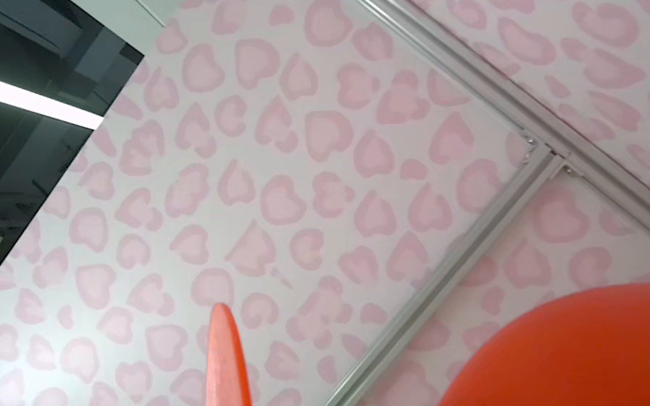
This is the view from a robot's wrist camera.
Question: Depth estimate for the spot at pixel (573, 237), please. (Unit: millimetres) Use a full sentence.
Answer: The z-distance from the camera to the spot at pixel (573, 237) is 716 mm.

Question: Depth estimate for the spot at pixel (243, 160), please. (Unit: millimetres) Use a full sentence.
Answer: The z-distance from the camera to the spot at pixel (243, 160) is 738 mm.

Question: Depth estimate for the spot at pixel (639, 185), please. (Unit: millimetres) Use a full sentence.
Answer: The z-distance from the camera to the spot at pixel (639, 185) is 682 mm.

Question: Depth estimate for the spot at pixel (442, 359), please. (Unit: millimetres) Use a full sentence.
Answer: The z-distance from the camera to the spot at pixel (442, 359) is 725 mm.

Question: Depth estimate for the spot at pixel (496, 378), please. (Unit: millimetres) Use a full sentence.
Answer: The z-distance from the camera to the spot at pixel (496, 378) is 133 mm.

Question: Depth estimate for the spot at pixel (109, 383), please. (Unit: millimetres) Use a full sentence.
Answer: The z-distance from the camera to the spot at pixel (109, 383) is 743 mm.

